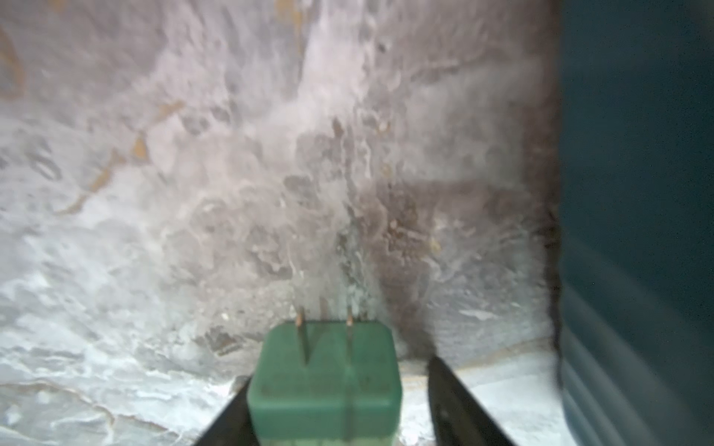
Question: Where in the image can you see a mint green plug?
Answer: x=325, y=385

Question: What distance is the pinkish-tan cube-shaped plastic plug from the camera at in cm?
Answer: Not in view.

